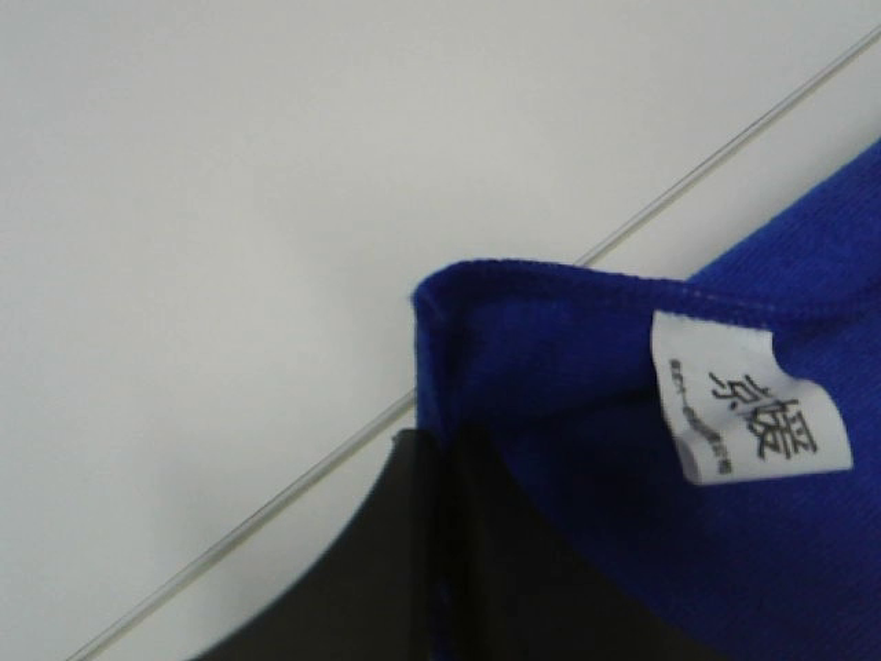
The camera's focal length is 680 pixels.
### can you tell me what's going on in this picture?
a dark gripper is at the edge of a piece of blue fabric with a small printed label, over a plain white surface.

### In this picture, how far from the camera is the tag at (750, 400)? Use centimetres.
Around 15.6 centimetres

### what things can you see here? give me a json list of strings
["blue cloth", "white label with dark printed characters", "dark gripper fingers", "white surface with a thin line across it"]

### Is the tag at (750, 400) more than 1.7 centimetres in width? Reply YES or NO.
YES

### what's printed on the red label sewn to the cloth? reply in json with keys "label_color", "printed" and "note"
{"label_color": "white", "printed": "dark chinese characters", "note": "the label is white, not red"}

